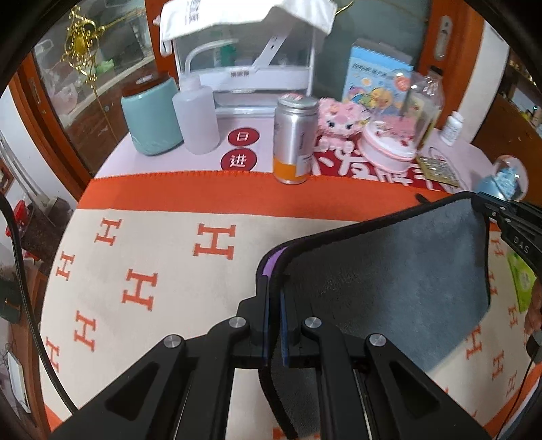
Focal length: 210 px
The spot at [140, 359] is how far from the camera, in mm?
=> Estimated at 52 mm.
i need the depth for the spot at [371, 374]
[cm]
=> Around 5.3 cm.
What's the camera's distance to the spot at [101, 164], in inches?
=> Close to 28.1 in.
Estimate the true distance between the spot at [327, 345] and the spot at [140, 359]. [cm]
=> roughly 6.7 cm
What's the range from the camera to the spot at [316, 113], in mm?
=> Looks like 203 mm.
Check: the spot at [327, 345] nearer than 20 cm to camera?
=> yes
